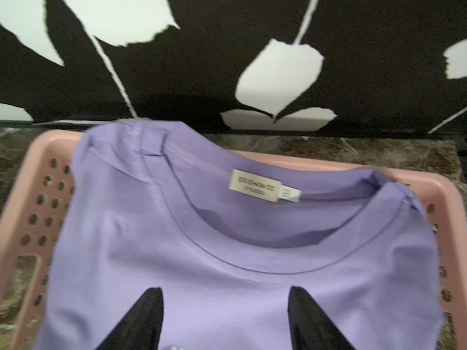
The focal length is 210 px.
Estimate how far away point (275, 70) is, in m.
0.20
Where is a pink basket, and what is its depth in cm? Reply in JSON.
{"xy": [28, 228], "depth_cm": 16.0}
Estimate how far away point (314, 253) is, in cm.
15.5
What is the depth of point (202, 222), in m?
0.17
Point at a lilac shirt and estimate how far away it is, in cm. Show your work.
Location: (159, 227)
Endpoints: (59, 239), (434, 239)
Span in pixels = 434 - 59 = 375 px
True span ≈ 26.9 cm
Distance from the camera = focal length * true span / span in pixels = 210 * 26.9 / 375 = 15.1 cm
